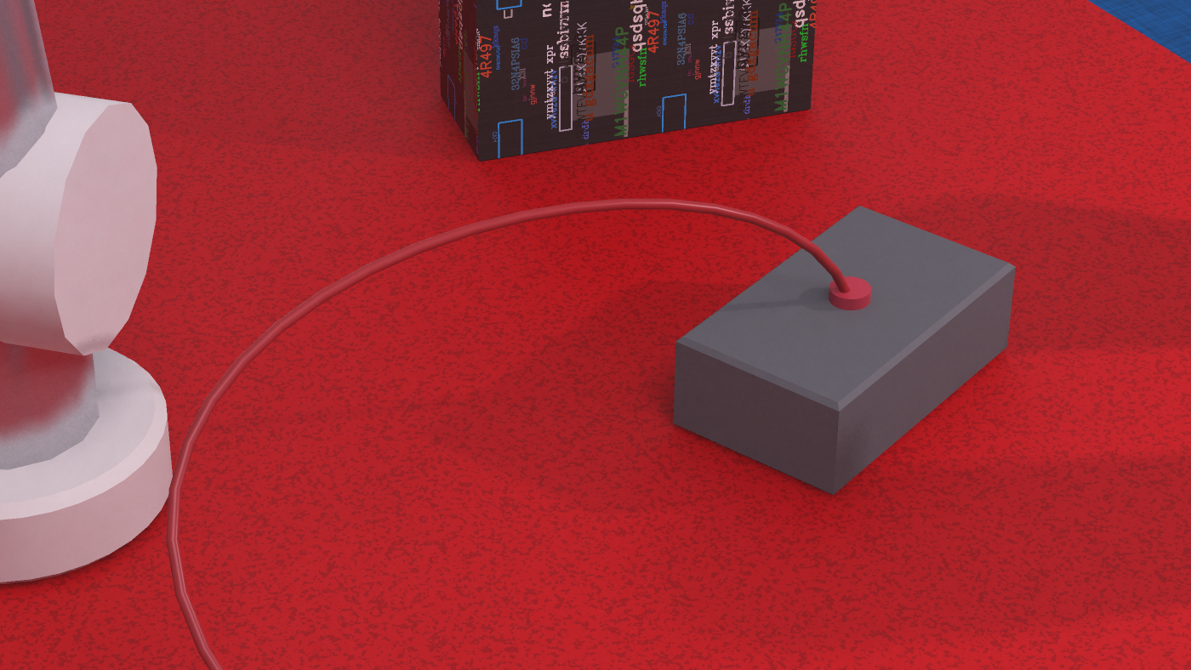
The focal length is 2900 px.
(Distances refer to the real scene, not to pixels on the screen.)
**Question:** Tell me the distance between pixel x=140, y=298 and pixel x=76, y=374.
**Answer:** 15.8 cm

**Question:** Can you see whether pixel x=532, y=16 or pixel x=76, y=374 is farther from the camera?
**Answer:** pixel x=532, y=16

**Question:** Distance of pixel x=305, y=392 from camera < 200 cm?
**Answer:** yes

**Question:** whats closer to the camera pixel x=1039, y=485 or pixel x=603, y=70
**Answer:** pixel x=1039, y=485

